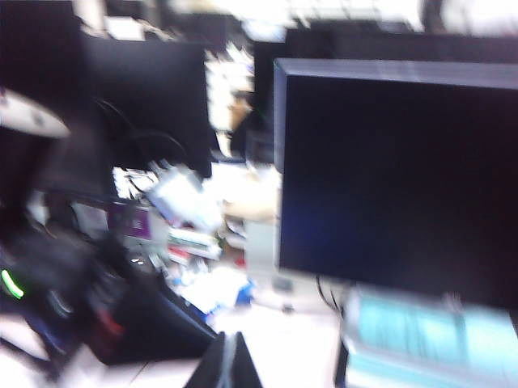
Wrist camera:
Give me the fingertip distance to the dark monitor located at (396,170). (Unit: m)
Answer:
It measures 0.436 metres.
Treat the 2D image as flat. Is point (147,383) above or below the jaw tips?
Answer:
In the 2D image, point (147,383) is below the jaw tips.
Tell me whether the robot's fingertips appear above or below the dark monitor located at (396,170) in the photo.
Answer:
The robot's fingertips appear below the dark monitor located at (396,170) in the photo.
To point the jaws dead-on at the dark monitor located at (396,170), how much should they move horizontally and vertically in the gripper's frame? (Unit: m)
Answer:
It's 0.176 metres right and 0.146 metres down.
